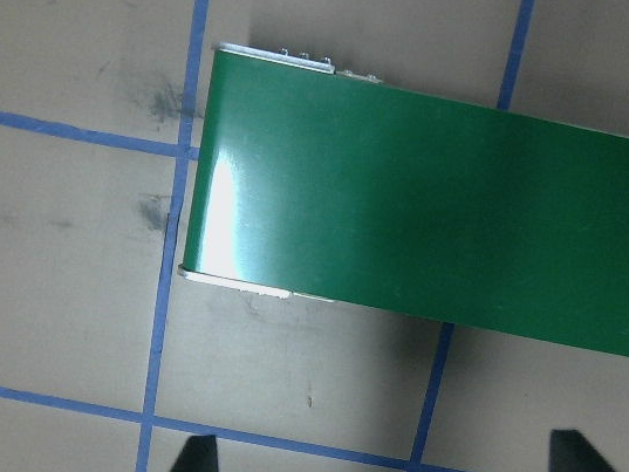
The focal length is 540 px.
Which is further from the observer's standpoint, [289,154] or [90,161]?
[90,161]

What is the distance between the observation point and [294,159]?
36.8 cm

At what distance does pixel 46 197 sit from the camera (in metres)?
0.455

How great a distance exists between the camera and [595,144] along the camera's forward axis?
1.173 feet

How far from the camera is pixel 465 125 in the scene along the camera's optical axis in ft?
1.178

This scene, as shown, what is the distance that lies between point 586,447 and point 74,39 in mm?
444

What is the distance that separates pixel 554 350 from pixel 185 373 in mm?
320

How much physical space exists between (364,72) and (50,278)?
312 mm

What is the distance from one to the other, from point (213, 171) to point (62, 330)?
22.0 cm

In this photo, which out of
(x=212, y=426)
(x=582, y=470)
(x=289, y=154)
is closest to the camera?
(x=582, y=470)

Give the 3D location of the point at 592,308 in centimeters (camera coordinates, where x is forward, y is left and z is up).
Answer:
(37.6, -19.8, -5.2)

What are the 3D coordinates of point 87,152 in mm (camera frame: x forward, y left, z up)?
(447, 183, 67)

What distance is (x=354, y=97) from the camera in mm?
359

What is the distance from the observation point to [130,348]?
47.5 cm

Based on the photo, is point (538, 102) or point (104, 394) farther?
point (104, 394)

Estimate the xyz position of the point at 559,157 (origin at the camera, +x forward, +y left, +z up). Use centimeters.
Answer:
(36.0, -16.6, 5.3)

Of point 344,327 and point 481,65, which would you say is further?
point 344,327

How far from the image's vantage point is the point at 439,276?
377mm

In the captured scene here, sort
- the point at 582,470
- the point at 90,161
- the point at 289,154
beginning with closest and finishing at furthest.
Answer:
the point at 582,470, the point at 289,154, the point at 90,161

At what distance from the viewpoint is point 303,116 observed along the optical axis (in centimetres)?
36.3

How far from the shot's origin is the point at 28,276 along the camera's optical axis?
46.9 centimetres

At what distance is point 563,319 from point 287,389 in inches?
9.28

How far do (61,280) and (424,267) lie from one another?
1.001ft
